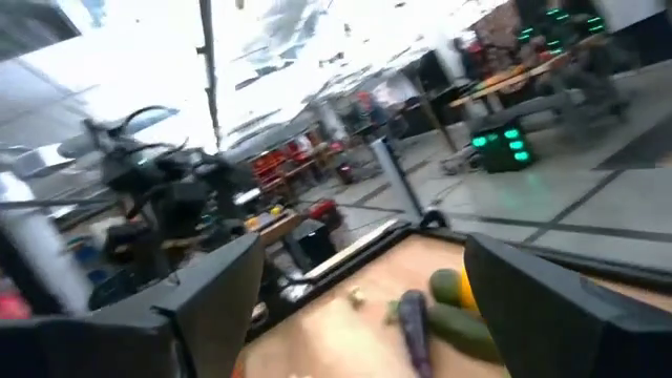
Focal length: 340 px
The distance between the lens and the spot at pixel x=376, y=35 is 5.1 meters.
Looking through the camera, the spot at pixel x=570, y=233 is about 2.1 meters away.
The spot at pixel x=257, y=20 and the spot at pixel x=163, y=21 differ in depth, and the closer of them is the spot at pixel x=163, y=21.
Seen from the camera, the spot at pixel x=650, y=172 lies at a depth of 2.3 meters.
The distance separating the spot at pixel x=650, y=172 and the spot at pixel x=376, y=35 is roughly 3.9 meters.
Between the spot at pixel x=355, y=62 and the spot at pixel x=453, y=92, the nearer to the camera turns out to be the spot at pixel x=453, y=92.
